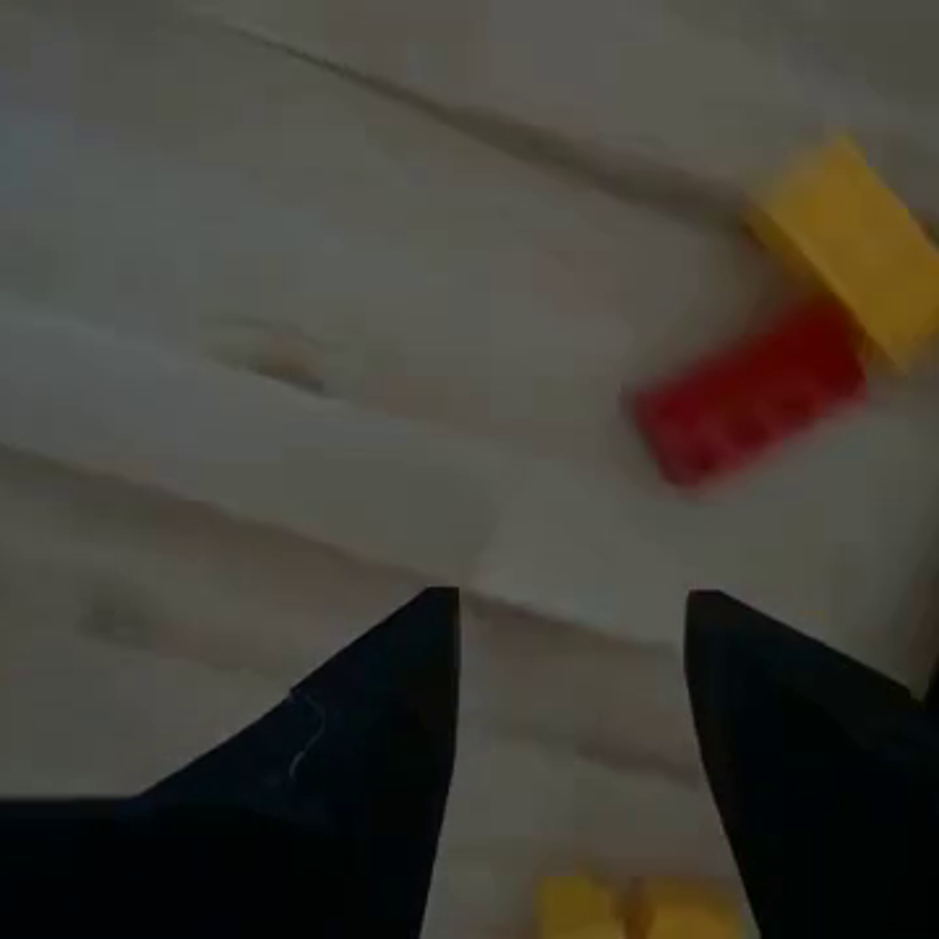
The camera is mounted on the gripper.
### Scrolling through this picture from its upper end, which of the red block at (778, 382) or the small yellow-orange block at (689, 903) do you come across first?
1: the red block
2: the small yellow-orange block
1

### If air were blown at the yellow block at (830, 220) from the photo's middle outward, which way would the yellow block at (830, 220) be pushed, left or right?
1: left
2: right
2

### Could a small leftward step, from the camera's view, help line the gripper up with the small yellow-orange block at (689, 903)?
1: no
2: yes
1

### If a reach ended at the yellow block at (830, 220) instead of the small yellow-orange block at (689, 903), which way must the arm go to fix it, left or right?
1: right
2: left
2

